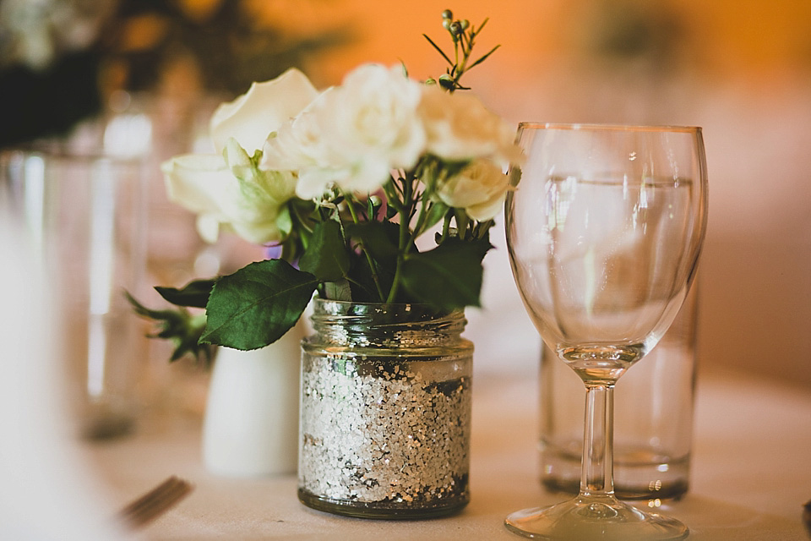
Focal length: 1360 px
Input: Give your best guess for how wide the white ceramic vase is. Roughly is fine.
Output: 5 cm
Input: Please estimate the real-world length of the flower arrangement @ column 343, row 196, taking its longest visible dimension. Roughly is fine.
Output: 18 cm
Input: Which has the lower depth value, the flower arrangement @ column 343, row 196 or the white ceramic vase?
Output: the flower arrangement
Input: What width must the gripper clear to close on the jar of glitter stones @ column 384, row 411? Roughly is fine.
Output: 8 cm
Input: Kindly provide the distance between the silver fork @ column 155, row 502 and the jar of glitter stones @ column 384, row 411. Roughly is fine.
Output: 13 cm
